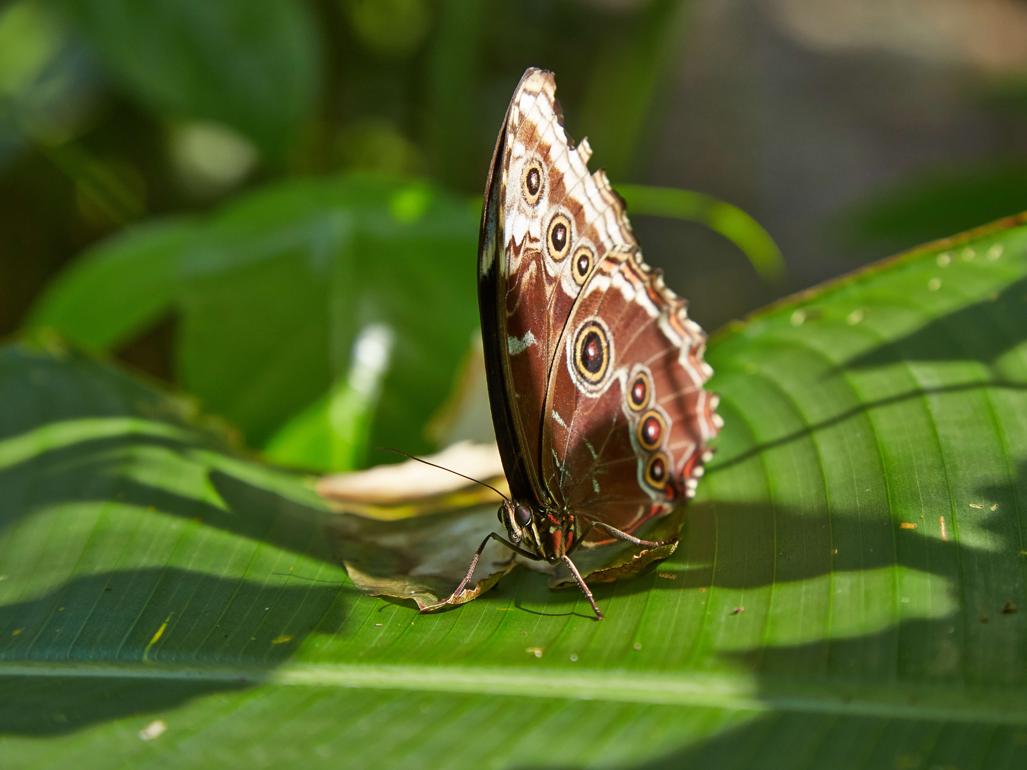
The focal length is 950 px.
So how far away from us is the spot at pixel x=233, y=412 in this picture (m)?
=> 0.187 m.
Which is farther away in this picture, the brown butterfly at x=580, y=351 or the spot at pixel x=258, y=345?
=> The spot at pixel x=258, y=345.
depth of the spot at pixel x=380, y=415
(Unit: m)
=> 0.184 m.
What distance separates the spot at pixel x=357, y=386 from the camera (m)?
=> 0.184 m.
Judging from the image, how far is the spot at pixel x=258, y=345 from the brown butterfly at x=580, y=351 (m)?
=> 0.077 m.
